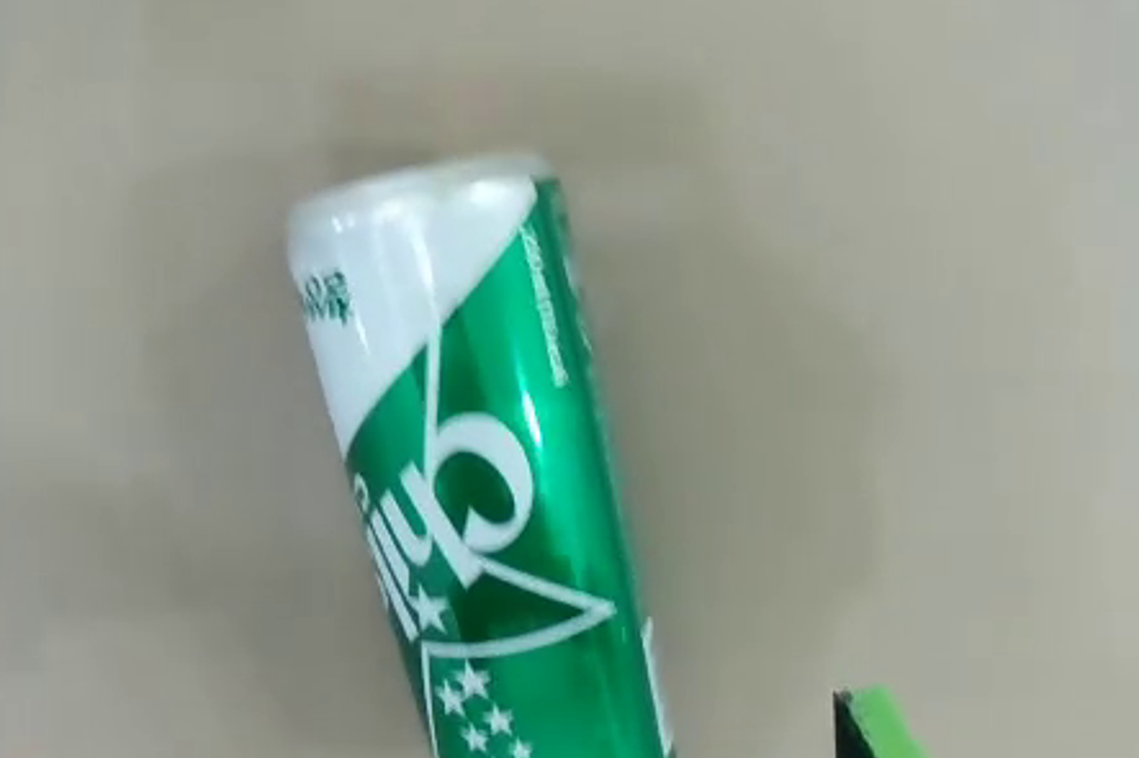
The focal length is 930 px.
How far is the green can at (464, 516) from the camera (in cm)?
16.8
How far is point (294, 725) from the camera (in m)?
0.209
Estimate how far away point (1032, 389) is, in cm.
21.9
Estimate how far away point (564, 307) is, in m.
0.157
